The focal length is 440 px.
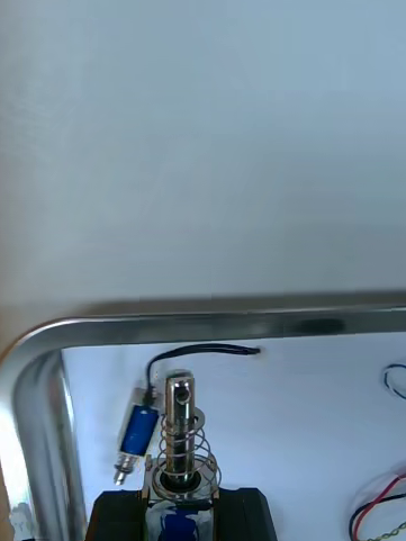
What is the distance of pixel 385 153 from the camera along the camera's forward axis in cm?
19.0

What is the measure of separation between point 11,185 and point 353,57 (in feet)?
0.466

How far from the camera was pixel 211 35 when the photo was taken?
0.548 feet

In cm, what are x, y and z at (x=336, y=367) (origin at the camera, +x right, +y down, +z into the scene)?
(6.6, 4.8, 21.8)

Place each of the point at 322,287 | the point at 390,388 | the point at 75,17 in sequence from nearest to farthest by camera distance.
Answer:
the point at 75,17
the point at 322,287
the point at 390,388

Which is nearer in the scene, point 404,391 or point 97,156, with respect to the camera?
point 97,156

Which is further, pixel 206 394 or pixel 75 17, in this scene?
pixel 206 394

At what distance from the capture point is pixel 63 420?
20.3 centimetres

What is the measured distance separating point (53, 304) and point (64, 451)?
75 millimetres

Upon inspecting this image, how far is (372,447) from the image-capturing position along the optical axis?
0.237 meters

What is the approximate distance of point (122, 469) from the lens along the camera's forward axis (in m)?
0.209

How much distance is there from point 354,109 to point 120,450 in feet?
0.590

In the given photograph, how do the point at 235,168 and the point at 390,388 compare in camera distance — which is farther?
the point at 390,388

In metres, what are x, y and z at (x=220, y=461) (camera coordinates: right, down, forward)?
(0.009, 0.100, 0.227)

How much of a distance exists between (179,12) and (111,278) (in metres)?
0.105

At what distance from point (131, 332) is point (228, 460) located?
10.5cm

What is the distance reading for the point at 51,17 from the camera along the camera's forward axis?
0.518 ft

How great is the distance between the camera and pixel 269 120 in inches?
7.06

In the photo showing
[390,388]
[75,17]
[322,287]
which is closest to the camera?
[75,17]

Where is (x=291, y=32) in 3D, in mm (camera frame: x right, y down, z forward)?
(33, -89, 171)

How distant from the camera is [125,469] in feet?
0.685

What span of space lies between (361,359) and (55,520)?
0.556 ft

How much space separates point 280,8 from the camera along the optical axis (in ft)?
0.550
